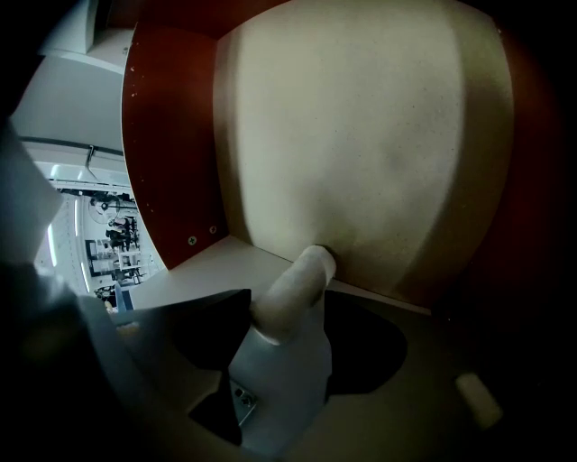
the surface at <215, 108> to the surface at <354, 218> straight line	19.5 centimeters
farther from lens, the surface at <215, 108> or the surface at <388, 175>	the surface at <215, 108>
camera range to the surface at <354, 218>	9.7 centimeters
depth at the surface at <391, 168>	7.0 centimeters
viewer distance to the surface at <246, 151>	12.4 centimeters
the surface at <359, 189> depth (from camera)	8.7 centimeters
